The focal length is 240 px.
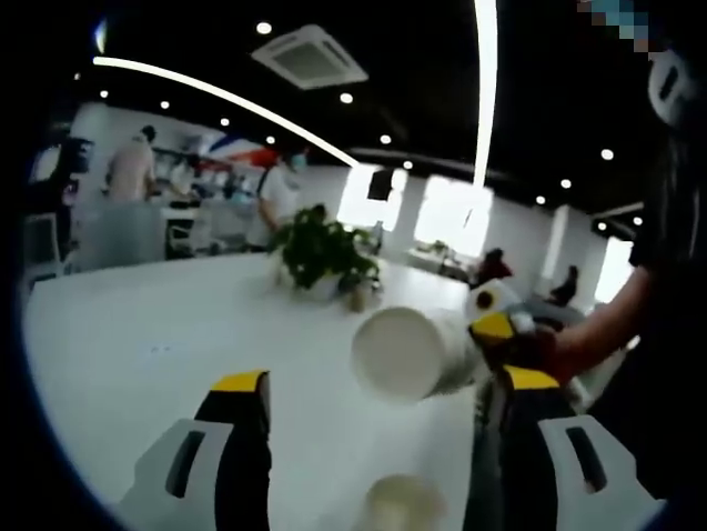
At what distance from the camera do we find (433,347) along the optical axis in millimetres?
102

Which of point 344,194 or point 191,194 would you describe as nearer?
point 191,194

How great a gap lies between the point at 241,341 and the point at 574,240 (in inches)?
205.67

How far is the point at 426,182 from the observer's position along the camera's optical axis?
5.064 metres

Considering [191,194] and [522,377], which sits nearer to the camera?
[522,377]

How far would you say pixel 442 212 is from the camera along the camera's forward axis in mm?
4904

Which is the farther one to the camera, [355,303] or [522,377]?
[355,303]

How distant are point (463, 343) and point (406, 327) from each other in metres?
0.042

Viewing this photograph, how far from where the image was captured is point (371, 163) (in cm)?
544.7

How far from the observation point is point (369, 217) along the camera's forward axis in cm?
556.0

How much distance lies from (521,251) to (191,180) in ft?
22.953

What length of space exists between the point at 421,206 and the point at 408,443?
5.304 m

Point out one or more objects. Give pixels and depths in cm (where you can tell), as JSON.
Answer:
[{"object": "white table", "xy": [143, 343]}, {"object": "potted green plant", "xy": [323, 254], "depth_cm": 73.7}, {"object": "white paper cup", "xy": [412, 352], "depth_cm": 10.6}]

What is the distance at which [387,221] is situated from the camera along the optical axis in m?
5.461

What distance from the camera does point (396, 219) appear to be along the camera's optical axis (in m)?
5.375

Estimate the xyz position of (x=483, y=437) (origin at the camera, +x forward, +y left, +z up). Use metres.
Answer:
(0.300, -0.230, -0.317)

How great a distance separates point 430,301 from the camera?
44.06 inches

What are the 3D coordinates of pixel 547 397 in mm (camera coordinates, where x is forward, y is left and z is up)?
(61, -79, -55)
